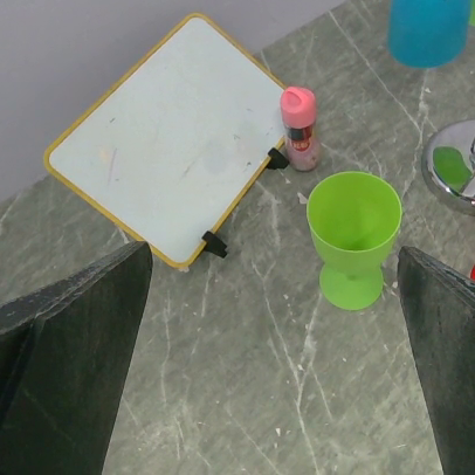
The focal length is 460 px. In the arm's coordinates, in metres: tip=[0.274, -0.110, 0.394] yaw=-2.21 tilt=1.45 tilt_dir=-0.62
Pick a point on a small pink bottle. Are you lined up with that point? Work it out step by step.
Small pink bottle: pixel (297, 100)
Going straight down, the gripper lands at: (328, 420)
Offset right in the picture ≈ -0.015 m
Offset up in the picture ≈ 0.320 m
Picture right, in the arm's axes = (cos(yaw), sin(yaw)) = (cos(-2.21), sin(-2.21)) = (-0.597, -0.803)
Picture up, in the arm's axes = (-sin(yaw), cos(yaw)) = (0.803, -0.597)
Move = offset right * picture right + offset up * picture up = -0.015 * (-0.597, -0.803) + 0.320 * (0.803, -0.597) = (0.266, -0.179) m
Goal = tip + move = (0.274, -0.110) + (0.266, -0.179) = (0.540, -0.289) m
Distance to move = sqrt(0.266^2 + (-0.179)^2) = 0.321 m
Lined up (within 0.02 m)? 0.321 >= 0.02, so no
